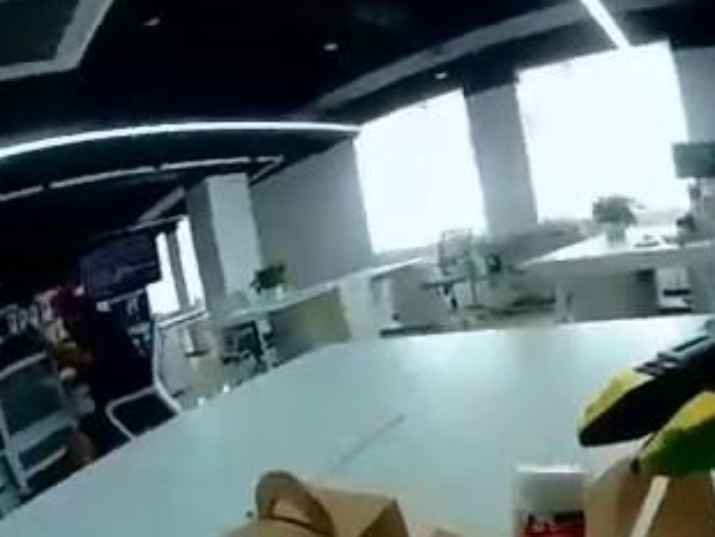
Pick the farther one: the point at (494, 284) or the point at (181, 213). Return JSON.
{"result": "point at (181, 213)"}

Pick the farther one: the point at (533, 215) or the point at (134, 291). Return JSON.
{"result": "point at (533, 215)"}

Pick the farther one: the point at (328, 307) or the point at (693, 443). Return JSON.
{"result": "point at (328, 307)"}

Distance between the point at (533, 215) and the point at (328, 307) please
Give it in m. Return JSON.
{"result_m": 2.18}

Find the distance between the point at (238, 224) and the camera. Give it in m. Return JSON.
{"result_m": 6.19}

